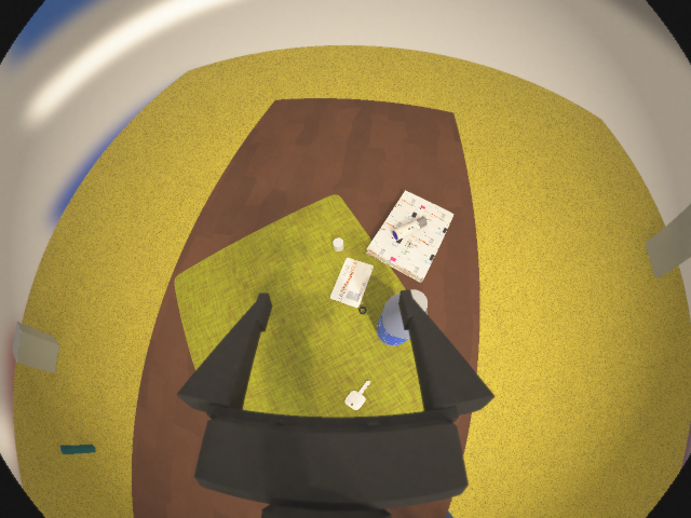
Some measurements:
From where this photo was taken, how far away is the key?
(A) 16.3 centimeters
(B) 76.4 centimeters
(C) 35.3 centimeters
(D) 165.6 centimeters
C
How far do I shift left or right to line up with the battery?
(A) 12.8 centimeters to the right
(B) 12.8 centimeters to the left
A
fingertips to the card under 20 centimeters?
(A) Yes
(B) No
B
Can you see if the key is left of the fingertips?
(A) No
(B) Yes
A
How far left/right must the TCP travel to sit in line with the book?
(A) 14.0 centimeters to the left
(B) 14.0 centimeters to the right
B
Compute the distance between the fingertips and the cap.
(A) 14.9 centimeters
(B) 31.7 centimeters
B
Current distance from fingertips to the bottle?
(A) 32.5 centimeters
(B) 7.2 centimeters
(C) 15.3 centimeters
(D) 69.4 centimeters
C
